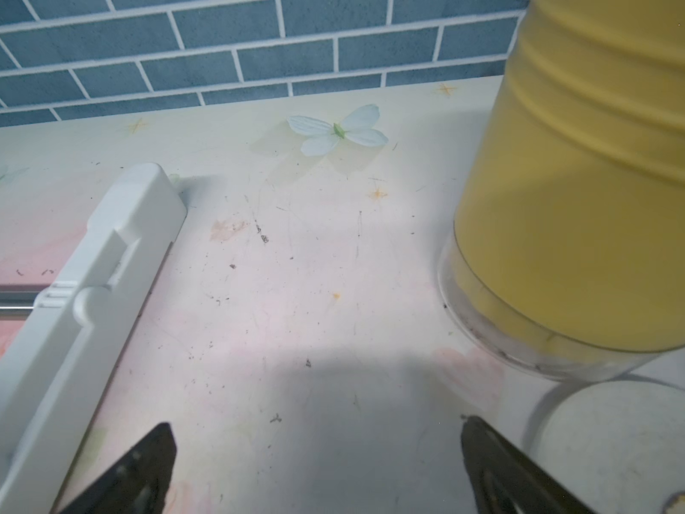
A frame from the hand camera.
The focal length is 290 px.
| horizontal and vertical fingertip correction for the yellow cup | 8.8 centimetres right, 4.6 centimetres up. |
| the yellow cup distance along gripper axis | 2.4 centimetres. |
